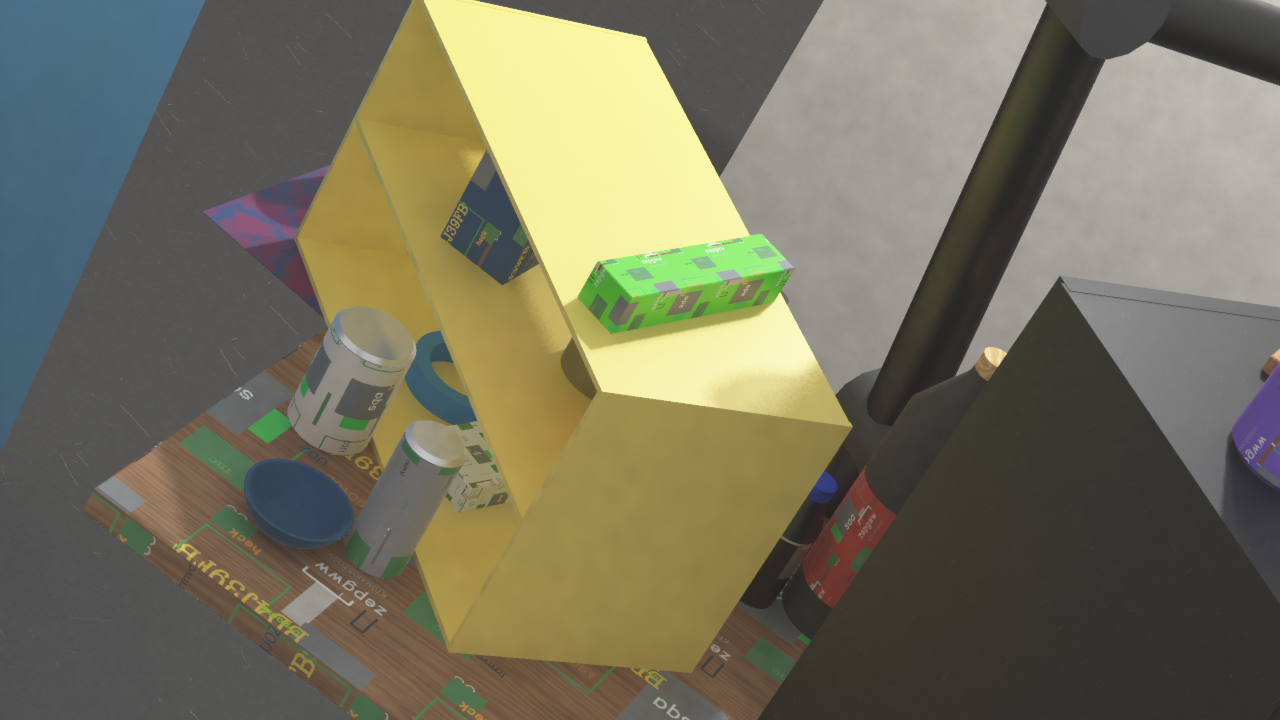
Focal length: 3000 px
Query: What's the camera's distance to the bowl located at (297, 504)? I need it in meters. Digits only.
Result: 2.44
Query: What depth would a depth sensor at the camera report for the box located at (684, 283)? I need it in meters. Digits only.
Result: 2.34
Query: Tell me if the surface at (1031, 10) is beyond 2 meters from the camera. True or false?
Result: true
